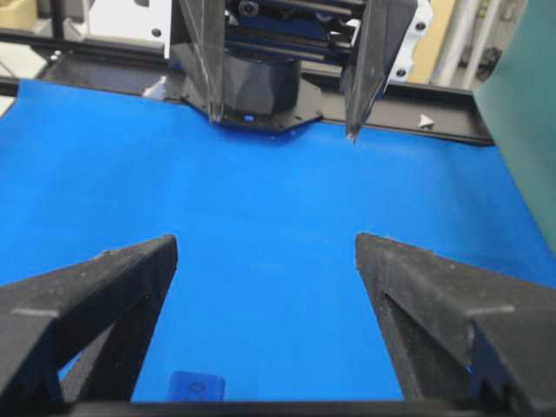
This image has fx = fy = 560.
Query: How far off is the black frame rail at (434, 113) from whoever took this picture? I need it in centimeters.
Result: 85.0
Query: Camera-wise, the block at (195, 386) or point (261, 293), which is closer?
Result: block at (195, 386)
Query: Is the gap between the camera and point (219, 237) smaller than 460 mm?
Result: No
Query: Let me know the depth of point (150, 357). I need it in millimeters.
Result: 460
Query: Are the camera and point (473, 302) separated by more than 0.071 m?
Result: Yes
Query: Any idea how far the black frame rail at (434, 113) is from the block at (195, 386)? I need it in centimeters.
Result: 59.3
